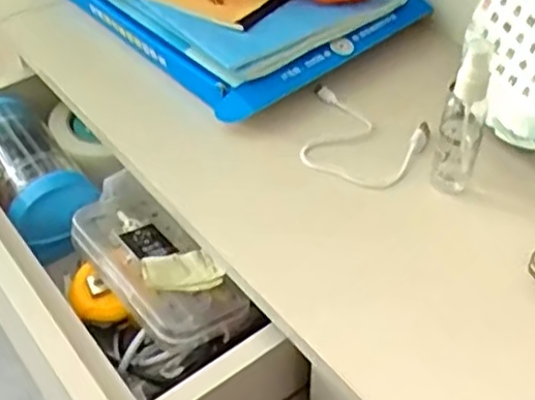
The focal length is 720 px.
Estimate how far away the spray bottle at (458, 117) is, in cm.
53.2
